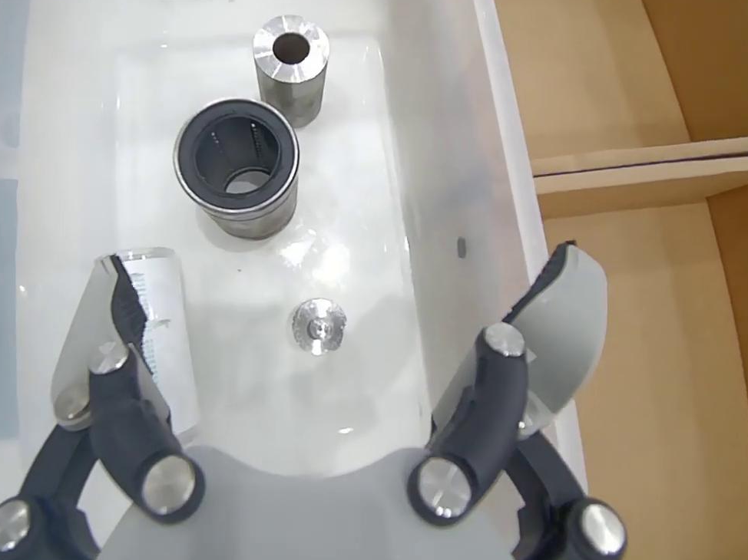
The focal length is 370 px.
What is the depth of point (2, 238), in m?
0.129
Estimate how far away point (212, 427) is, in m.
0.195
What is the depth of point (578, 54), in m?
0.248
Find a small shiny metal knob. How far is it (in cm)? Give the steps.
Pixel: (318, 325)
Edge pixels: (312, 353), (322, 299)
Size in the image = √((322 − 312)² + (353 − 299)²) = 55 px
Physical size ≈ 3.1 cm
Depth = focal length × physical size / size in the image = 370 × 3.1 / 55 = 20.9 cm
